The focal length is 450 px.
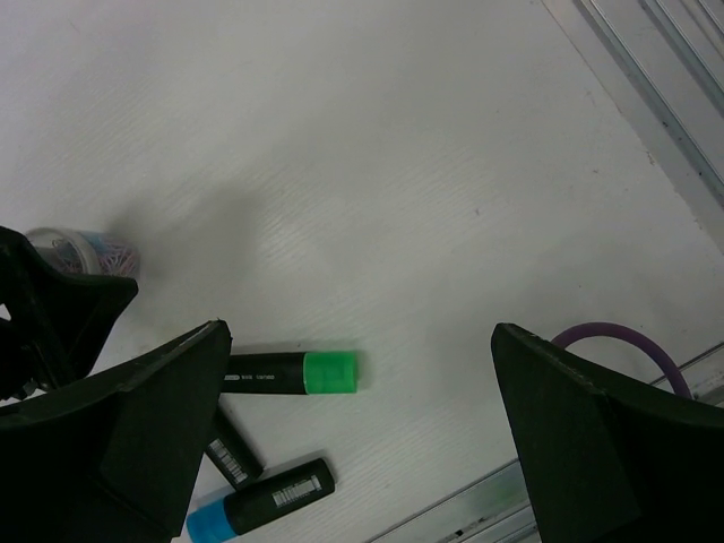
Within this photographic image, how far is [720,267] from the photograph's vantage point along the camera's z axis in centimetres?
25.3

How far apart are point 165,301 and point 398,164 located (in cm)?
18.4

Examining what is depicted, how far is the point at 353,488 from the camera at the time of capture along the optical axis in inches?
11.49

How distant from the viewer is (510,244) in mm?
271

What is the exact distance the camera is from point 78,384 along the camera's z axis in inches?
3.65

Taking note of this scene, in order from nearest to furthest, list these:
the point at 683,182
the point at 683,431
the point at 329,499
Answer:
1. the point at 683,431
2. the point at 683,182
3. the point at 329,499

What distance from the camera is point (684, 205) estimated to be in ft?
0.837

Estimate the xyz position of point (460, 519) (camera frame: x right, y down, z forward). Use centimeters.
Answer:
(6.6, 16.1, 28.5)

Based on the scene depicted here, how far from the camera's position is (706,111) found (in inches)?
10.10

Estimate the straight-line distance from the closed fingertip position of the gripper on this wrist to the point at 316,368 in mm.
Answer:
137

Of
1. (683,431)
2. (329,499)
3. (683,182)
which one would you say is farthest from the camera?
(329,499)

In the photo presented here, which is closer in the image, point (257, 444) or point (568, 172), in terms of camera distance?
point (568, 172)

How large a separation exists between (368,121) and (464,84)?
63mm

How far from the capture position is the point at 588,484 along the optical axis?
0.281ft

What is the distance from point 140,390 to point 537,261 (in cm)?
23.6

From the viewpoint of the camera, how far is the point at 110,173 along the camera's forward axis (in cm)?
31.3

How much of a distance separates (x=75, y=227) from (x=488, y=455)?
12.74 inches

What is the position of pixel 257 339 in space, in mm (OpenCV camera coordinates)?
(-67, 47, 299)

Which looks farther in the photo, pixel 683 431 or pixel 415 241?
pixel 415 241

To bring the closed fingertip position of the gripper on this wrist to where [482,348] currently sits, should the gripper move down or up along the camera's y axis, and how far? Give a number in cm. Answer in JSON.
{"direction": "down", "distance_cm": 2.8}

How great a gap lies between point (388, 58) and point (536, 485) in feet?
0.831

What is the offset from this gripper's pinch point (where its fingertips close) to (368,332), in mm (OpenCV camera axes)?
(7, 19, 138)

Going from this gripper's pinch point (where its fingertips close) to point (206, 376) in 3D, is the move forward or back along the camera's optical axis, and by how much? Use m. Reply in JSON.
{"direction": "back", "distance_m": 0.019}

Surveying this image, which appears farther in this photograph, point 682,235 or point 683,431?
point 682,235

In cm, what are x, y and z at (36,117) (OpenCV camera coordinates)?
(-23.5, -11.1, 32.2)

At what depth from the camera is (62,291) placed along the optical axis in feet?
0.719

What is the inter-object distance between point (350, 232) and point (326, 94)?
0.297ft
